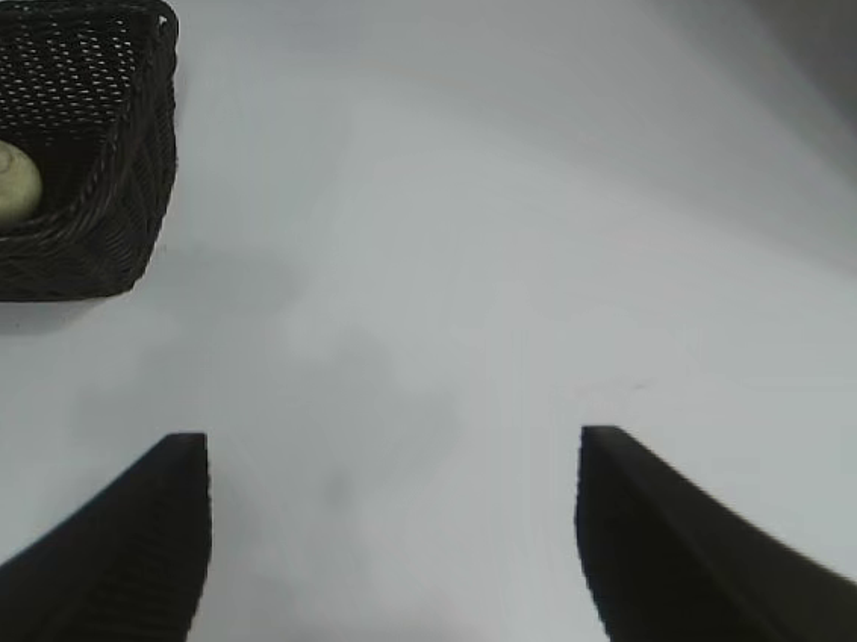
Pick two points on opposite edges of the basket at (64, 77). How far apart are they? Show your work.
True size ≈ 18.4 cm
Edge pixels: (32, 2), (32, 300)
Size in pixels = 300 − 2 = 298 px
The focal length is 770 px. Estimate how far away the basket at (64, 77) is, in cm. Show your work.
Distance = focal length × true size ÷ size in pixels = 770 × 18.4 ÷ 298 = 47.5 cm
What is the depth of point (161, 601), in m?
0.099
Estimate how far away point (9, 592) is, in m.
0.077
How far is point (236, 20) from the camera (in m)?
0.660
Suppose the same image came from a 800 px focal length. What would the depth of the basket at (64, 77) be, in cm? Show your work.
Distance = focal length × true size ÷ size in pixels = 800 × 18.4 ÷ 298 = 49.4 cm
